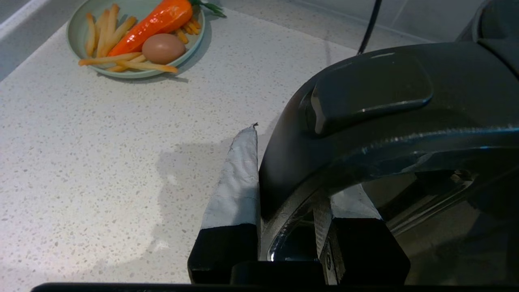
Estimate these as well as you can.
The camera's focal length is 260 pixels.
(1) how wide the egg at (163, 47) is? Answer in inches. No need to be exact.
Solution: About 2 inches.
